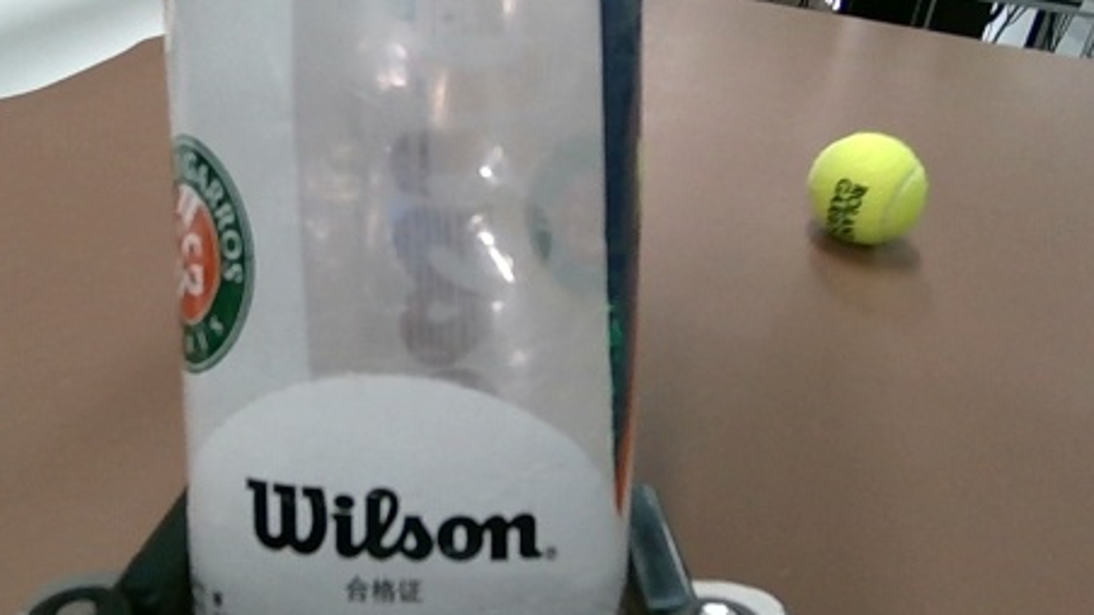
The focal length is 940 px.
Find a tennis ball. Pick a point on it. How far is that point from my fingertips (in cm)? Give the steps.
Where the fingertips would meet: at (422, 561), depth ≈ 16.4 cm
Tennis ball: at (865, 177), depth ≈ 55.2 cm
Ahead = object depth − fingertip depth = 55.2 − 16.4 = 38.8 cm
Right of the fingertips ≈ 23.7 cm
Down from the fingertips ≈ -7.9 cm
Straight-line distance = √(ahead² + right² + down²) = √(38.8² + 23.7² + (-7.9)²) = 46.1 cm
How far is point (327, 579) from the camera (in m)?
0.10
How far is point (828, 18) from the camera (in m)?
1.11
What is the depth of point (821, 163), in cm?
57.8
